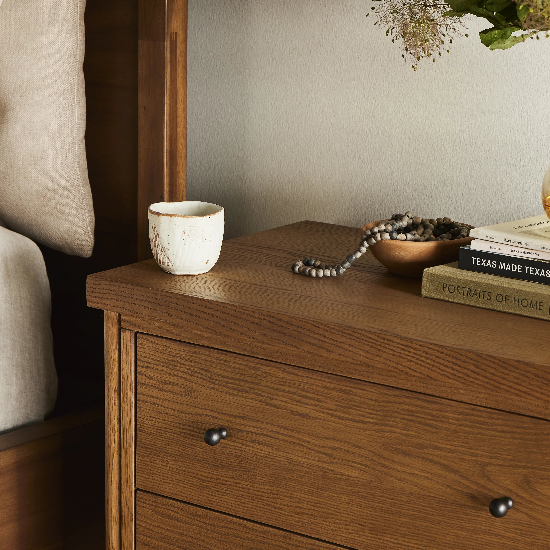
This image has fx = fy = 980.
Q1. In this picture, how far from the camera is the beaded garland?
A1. It's about 113.5 centimeters away.

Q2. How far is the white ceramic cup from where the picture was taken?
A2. The white ceramic cup sits about 110.5 centimeters away.

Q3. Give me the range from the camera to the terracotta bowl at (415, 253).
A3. Maybe 113.0 centimeters.

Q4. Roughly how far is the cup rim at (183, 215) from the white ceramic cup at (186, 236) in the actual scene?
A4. About 7.5 centimeters, straight-line.

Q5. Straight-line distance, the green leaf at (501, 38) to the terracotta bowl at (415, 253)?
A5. Approximately 26.6 centimeters.

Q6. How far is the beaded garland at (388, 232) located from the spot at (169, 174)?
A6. It's about 38.6 centimeters.

